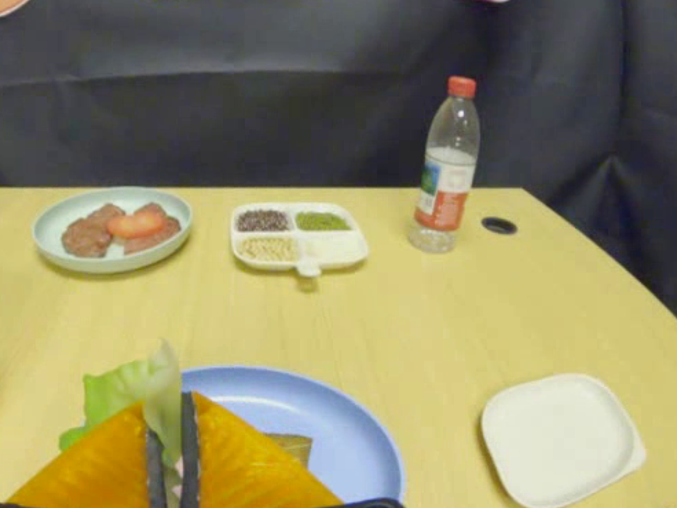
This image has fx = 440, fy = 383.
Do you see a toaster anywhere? no
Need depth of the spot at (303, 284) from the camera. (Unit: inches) 18.4 inches
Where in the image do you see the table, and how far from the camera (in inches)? (399, 320), 16.9 inches
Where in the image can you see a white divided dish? (347, 247)
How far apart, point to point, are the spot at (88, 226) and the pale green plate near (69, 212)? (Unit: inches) 2.1 inches
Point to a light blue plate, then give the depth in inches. (324, 416), 11.5 inches
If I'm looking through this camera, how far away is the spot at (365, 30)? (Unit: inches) 27.8 inches
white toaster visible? no
